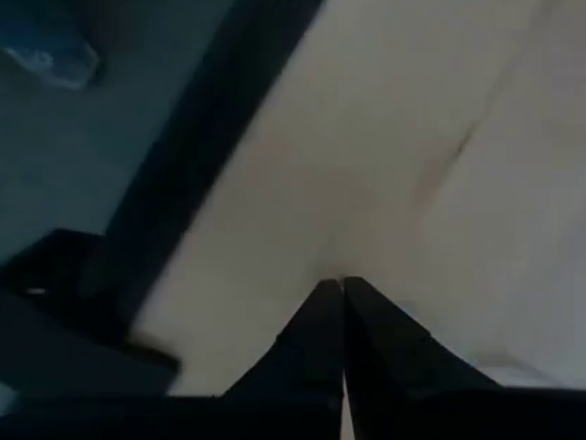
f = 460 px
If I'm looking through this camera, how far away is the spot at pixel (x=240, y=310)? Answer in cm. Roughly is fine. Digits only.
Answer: 14
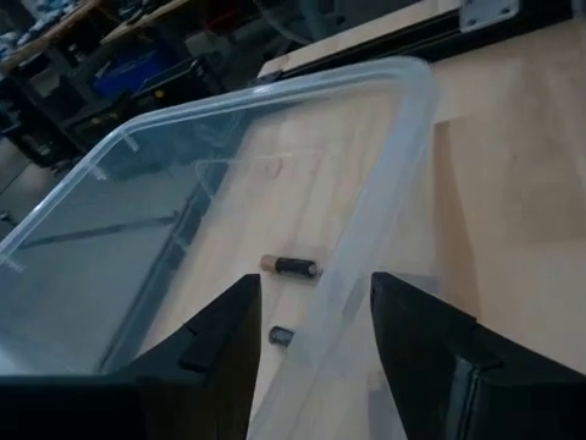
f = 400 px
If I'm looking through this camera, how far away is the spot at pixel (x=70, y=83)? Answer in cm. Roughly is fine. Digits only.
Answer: 281
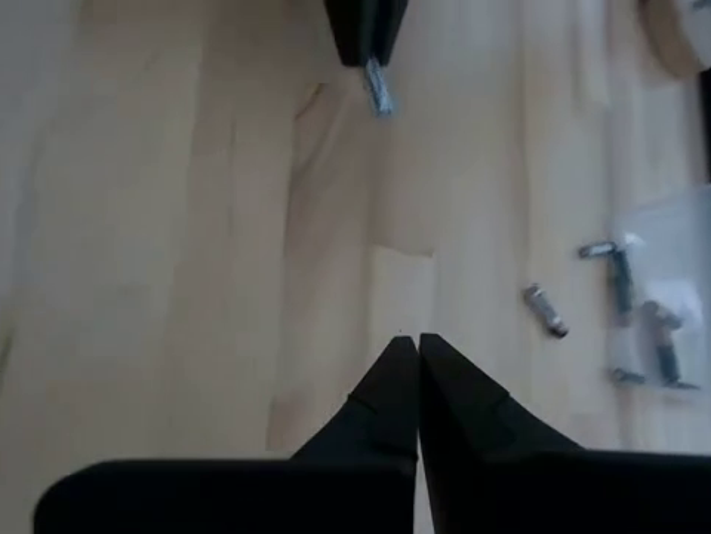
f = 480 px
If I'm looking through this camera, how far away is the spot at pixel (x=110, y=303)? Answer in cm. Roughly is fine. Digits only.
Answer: 17
